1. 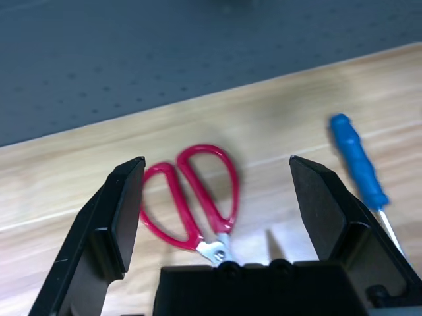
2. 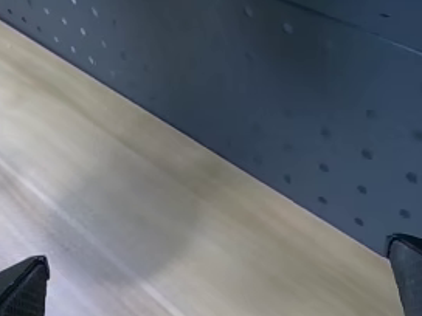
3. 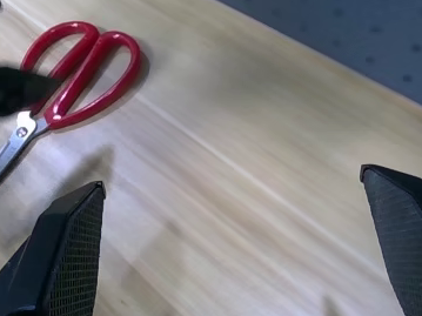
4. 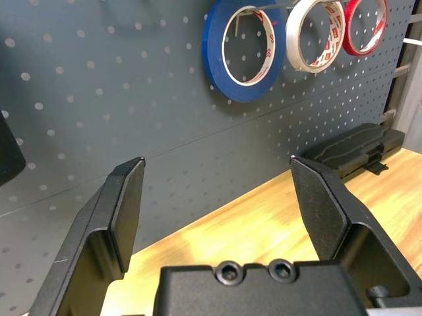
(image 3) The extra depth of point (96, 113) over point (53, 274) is twenty-one centimetres.
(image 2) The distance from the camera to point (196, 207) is thirty-four centimetres.
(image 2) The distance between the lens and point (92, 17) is thirty-nine centimetres.
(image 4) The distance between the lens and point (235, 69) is thirty-one centimetres.
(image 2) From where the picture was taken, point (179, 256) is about thirty-two centimetres away.
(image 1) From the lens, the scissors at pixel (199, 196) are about twenty-two centimetres away.
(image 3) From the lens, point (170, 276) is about twenty-three centimetres away.
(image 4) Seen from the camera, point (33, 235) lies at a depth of twenty-five centimetres.
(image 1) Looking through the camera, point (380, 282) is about seven centimetres away.
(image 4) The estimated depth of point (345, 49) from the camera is thirty-nine centimetres.
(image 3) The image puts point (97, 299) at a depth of twenty-three centimetres.
